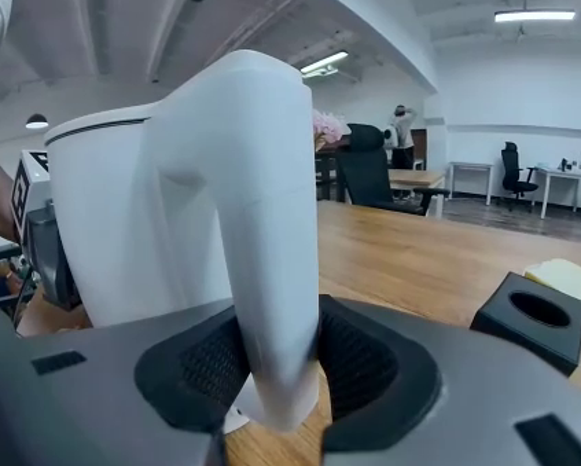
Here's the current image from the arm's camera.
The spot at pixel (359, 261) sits 16.3 inches from the camera.
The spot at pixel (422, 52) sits 84.2 inches from the camera.
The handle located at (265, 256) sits 2.8 inches from the camera.
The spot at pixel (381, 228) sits 22.2 inches from the camera.
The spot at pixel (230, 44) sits 121.3 inches from the camera.
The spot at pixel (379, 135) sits 47.2 inches from the camera.
